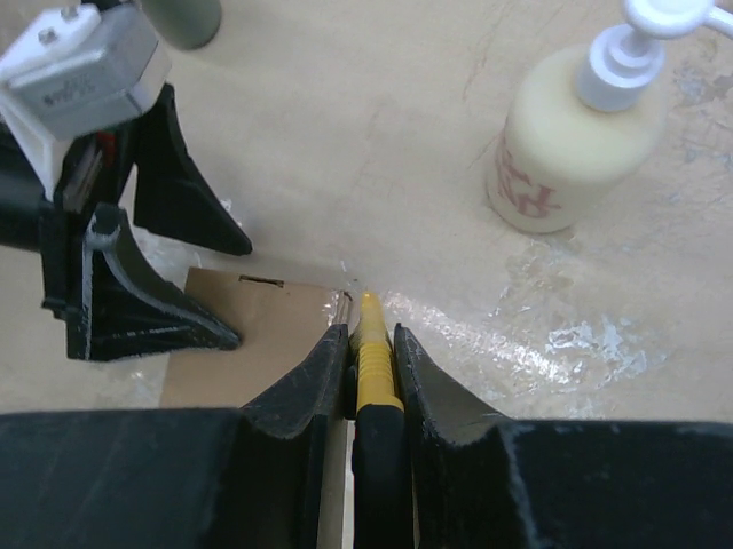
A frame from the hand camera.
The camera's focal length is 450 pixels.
Range to pixel (213, 158)? Round it.
37 centimetres.

Straight-line distance, pixel (213, 158) to pixel (227, 191)? Round it.
3 centimetres.

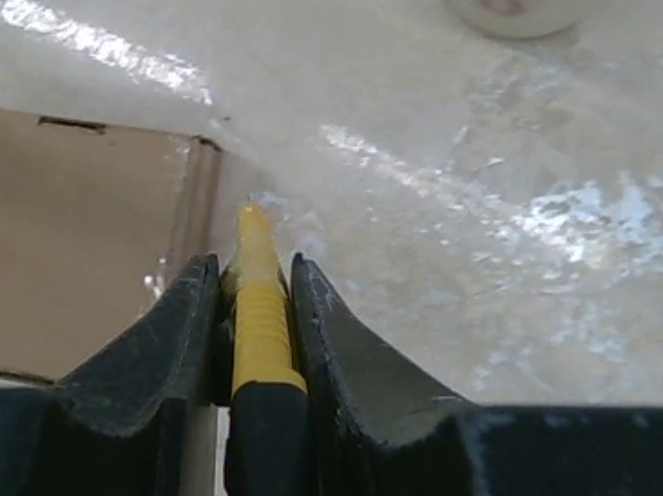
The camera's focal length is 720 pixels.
Range to pixel (187, 151)? Round it.
28 centimetres.

Straight-line distance, pixel (82, 185) to pixel (620, 343)? Round it.
24 centimetres.

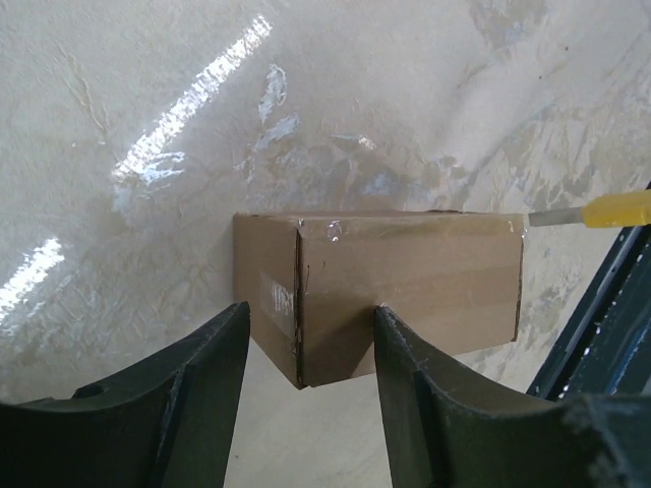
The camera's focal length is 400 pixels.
Range to pixel (421, 404)? Round it.
7 centimetres.

Straight-line distance, pixel (166, 215) to pixel (41, 340)? Round it.
8 centimetres.

